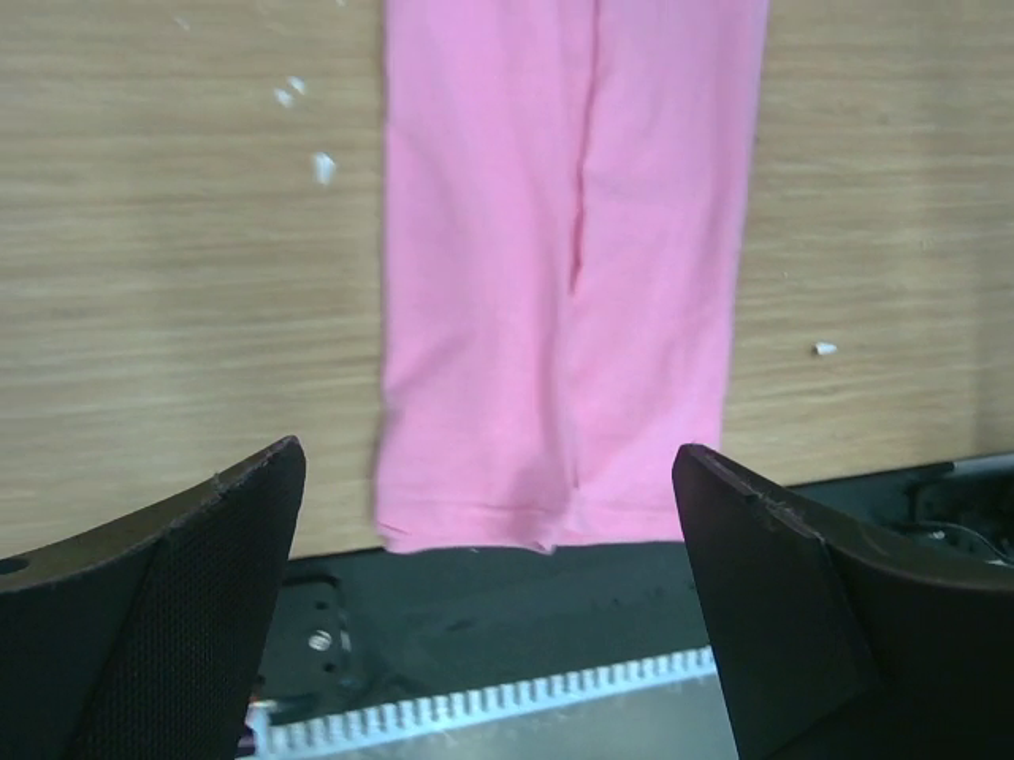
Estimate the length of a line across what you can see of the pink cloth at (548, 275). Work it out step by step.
Real size ≈ 22.2 cm
Opposite edges: (387, 272), (734, 279)
Apparent size = √((734 − 387)² + (279 − 272)²) = 347 px
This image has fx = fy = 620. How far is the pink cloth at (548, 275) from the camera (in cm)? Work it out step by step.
Depth = focal length × real size / apparent size = 620 × 22.2 / 347 = 39.7 cm
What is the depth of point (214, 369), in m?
0.344
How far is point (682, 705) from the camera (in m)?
0.437
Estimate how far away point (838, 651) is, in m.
0.080
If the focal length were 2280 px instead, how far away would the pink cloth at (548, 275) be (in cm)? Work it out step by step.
Depth = focal length × real size / apparent size = 2280 × 22.2 / 347 = 145.9 cm
